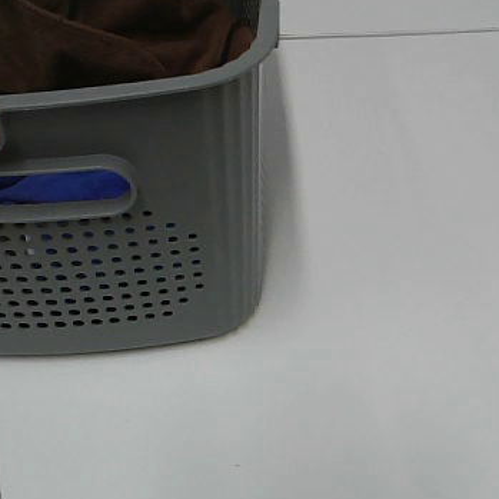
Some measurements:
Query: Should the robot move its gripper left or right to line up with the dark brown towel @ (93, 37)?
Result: Left.
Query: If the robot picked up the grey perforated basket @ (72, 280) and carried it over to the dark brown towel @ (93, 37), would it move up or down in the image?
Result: Up.
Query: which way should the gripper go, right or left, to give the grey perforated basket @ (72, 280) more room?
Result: Right.
